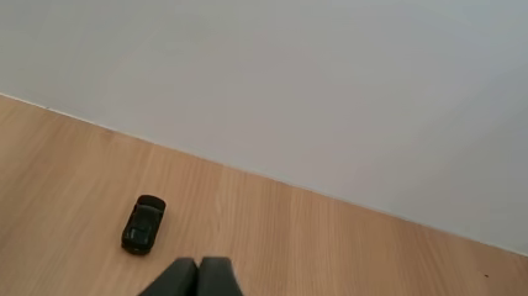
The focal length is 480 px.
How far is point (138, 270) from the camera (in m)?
0.403
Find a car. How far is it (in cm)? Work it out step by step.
Location: (143, 223)
Edges: (129, 220), (158, 229)
Size in pixels = sqrt((158 - 129)**2 + (229 - 220)**2) = 30 px
Physical size ~ 2.7 cm
Depth = focal length * physical size / size in pixels = 480 * 2.7 / 30 = 43.2 cm
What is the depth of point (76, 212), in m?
0.428
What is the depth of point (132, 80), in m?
0.493
